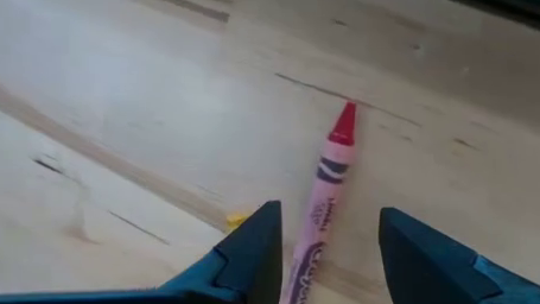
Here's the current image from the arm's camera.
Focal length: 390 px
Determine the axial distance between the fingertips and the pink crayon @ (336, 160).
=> 1.5 centimeters.
